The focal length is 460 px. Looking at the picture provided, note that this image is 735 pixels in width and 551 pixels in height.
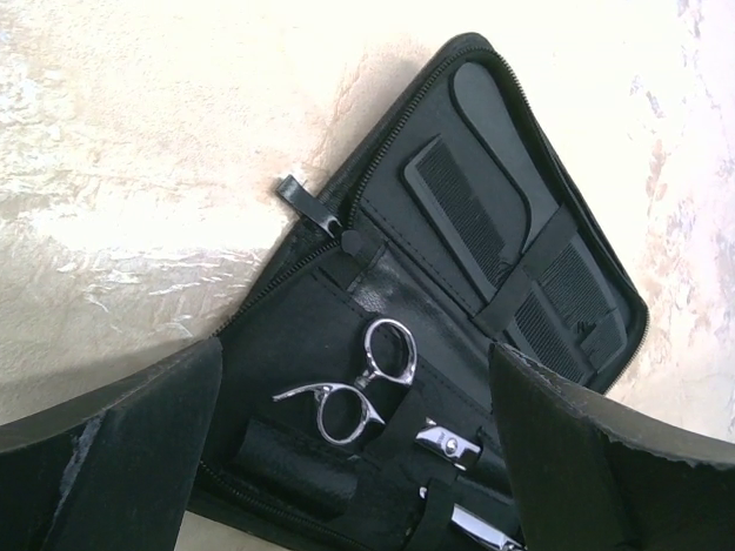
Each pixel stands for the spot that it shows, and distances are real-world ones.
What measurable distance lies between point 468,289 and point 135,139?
15.1 centimetres

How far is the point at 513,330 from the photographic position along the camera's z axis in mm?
240

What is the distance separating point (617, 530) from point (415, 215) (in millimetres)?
146

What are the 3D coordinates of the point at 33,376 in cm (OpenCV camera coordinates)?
(-9.3, 2.8, 12.8)

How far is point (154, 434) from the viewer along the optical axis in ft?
0.34

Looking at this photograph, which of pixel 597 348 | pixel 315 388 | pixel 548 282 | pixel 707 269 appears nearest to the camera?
pixel 315 388

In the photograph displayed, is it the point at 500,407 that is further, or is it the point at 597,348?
the point at 597,348

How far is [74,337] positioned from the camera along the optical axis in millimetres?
134

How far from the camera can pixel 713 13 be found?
0.47m

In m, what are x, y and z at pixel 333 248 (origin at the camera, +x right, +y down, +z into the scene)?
(-0.013, -0.010, 0.178)

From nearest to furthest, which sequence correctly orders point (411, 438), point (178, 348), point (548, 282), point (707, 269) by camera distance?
point (178, 348) → point (411, 438) → point (548, 282) → point (707, 269)

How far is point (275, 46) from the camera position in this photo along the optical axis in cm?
17.2

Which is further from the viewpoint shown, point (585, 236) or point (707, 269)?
point (707, 269)

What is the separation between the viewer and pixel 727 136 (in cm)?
50.8

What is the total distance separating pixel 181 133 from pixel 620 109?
330 mm

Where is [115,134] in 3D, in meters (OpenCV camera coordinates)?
(-0.077, -0.043, 0.140)

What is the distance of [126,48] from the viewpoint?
0.467 feet

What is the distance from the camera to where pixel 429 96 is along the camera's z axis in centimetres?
19.2

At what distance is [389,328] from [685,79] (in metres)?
0.43

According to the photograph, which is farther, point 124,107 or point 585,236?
point 585,236

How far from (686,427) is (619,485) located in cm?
47.3

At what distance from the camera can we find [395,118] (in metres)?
0.18

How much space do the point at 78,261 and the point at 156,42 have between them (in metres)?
0.07
